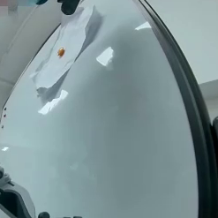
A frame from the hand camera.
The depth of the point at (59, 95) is 314 millimeters.
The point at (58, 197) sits 199 millimeters from the camera.
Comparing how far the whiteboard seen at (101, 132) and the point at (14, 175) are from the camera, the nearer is the whiteboard seen at (101, 132).
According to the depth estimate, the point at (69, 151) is 227 millimeters from the camera.
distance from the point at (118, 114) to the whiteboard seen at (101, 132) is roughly 37 millimeters
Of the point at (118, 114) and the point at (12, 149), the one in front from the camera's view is the point at (118, 114).
